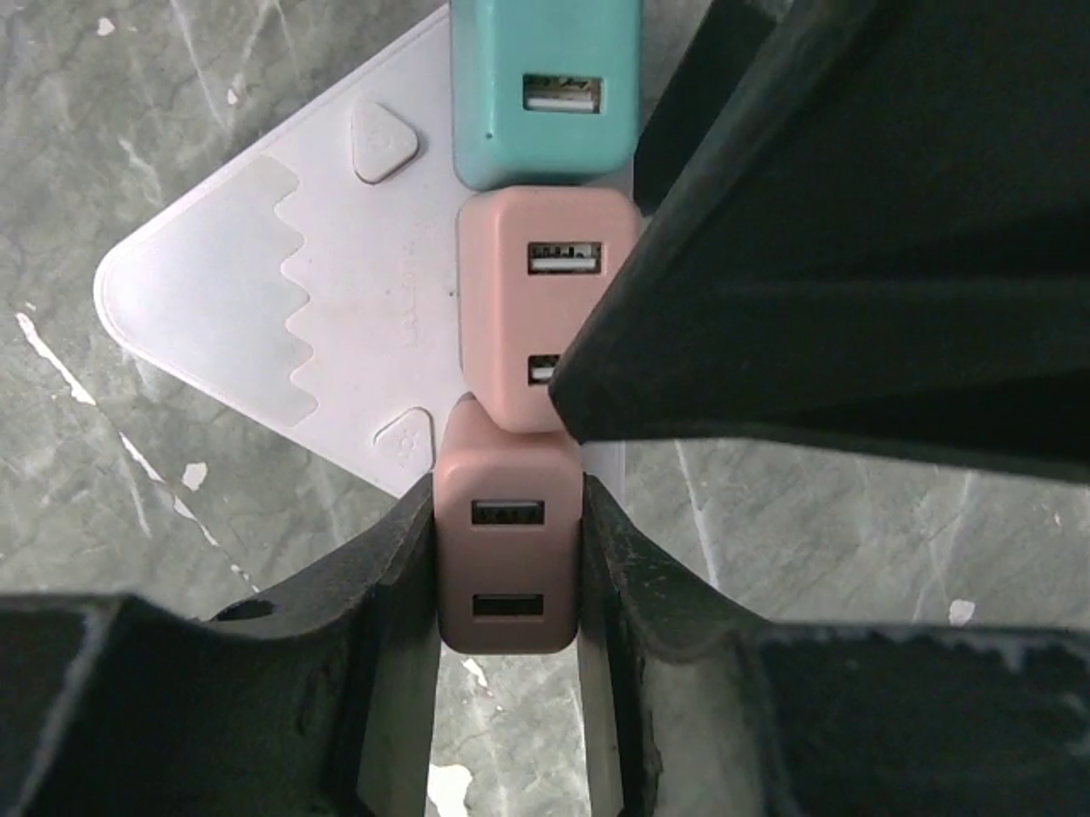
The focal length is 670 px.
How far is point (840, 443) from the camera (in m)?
0.087
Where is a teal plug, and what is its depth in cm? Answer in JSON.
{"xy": [542, 68], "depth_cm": 9.9}
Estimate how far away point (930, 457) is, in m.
0.081
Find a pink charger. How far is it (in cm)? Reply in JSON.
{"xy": [508, 489], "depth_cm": 11.2}
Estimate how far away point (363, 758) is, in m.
0.073
